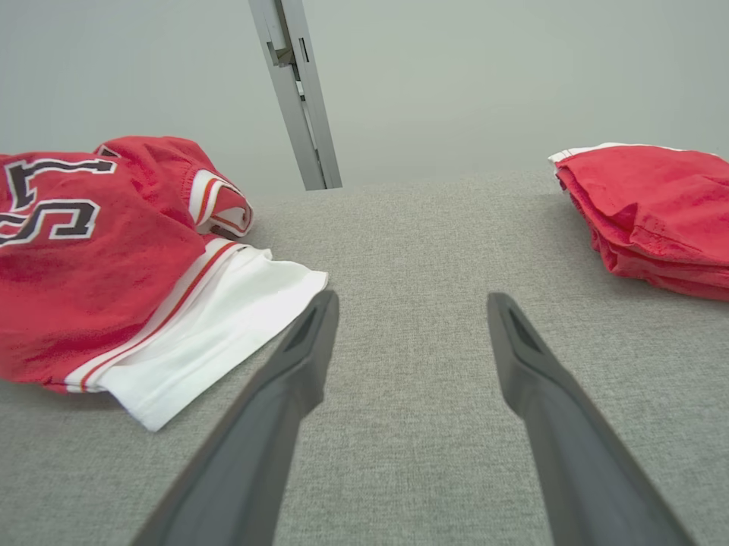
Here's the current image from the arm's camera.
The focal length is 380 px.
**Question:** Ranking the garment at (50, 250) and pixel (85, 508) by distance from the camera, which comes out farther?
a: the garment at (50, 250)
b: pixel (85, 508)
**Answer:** a

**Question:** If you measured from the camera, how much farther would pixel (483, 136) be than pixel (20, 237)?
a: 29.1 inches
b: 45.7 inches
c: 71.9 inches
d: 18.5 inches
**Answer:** d

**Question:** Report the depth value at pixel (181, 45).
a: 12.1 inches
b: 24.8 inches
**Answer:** b

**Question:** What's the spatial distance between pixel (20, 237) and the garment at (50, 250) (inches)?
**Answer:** 0.6 inches

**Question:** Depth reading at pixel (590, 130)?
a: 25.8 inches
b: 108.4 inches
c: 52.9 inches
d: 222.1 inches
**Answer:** a

